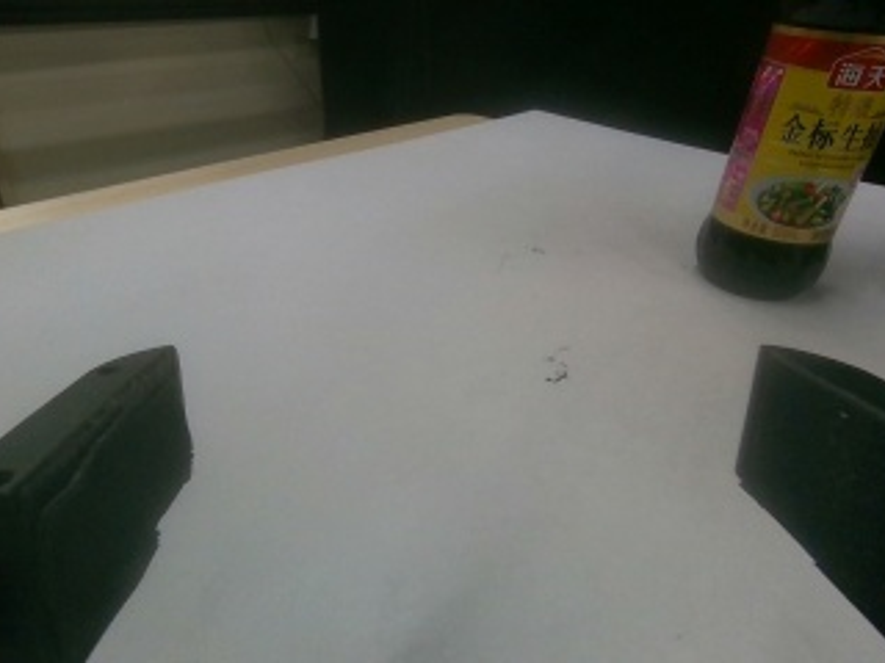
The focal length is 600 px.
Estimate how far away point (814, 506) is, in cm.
7.7
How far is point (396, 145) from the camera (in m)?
0.545
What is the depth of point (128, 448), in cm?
7.4
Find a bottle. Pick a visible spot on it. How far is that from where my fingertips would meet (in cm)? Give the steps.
Where the fingertips would meet: at (455, 366), depth ~ 11.2 cm
Bottle: at (800, 153), depth ~ 28.5 cm
Forward = object depth - fingertip depth = 28.5 - 11.2 = 17.3 cm
Right of the fingertips ~ 18.3 cm
Down from the fingertips ~ -9.2 cm
Total distance = sqrt(forward**2 + right**2 + down**2) = sqrt(17.3**2 + 18.3**2 + (-9.2)**2) = 26.8 cm
